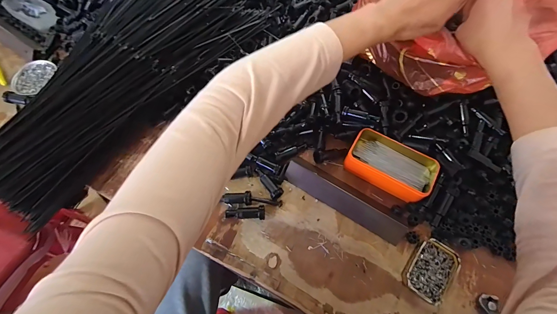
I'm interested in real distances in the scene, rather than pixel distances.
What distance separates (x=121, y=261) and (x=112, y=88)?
0.381m

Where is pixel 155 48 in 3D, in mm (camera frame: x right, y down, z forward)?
(-224, -197, 486)

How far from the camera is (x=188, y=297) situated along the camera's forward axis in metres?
0.481

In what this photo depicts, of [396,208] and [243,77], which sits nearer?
[243,77]

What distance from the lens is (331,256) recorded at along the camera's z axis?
432mm

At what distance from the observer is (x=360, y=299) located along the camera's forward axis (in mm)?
407

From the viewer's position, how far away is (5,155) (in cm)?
40.3

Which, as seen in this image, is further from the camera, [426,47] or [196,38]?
[196,38]

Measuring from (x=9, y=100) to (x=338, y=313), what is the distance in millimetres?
731

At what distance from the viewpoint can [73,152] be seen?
43.9 centimetres

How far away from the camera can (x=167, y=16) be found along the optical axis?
50.1 centimetres

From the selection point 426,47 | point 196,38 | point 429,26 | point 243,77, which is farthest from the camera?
point 196,38

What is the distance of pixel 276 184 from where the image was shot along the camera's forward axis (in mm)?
472

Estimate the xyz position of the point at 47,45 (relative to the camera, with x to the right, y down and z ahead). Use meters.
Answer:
(-0.519, -0.250, 0.598)

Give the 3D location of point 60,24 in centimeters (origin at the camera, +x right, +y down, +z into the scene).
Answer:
(-50.6, -30.6, 62.0)

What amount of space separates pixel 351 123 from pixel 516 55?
0.239 meters

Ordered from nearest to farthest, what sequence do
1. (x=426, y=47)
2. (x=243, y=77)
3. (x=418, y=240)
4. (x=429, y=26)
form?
1. (x=243, y=77)
2. (x=429, y=26)
3. (x=426, y=47)
4. (x=418, y=240)

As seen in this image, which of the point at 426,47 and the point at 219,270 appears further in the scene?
the point at 219,270

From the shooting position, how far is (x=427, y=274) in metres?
0.414

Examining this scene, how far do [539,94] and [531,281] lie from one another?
0.607 feet

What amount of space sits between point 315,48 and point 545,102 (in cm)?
24.0

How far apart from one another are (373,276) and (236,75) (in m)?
0.364

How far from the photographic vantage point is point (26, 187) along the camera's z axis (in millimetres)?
411
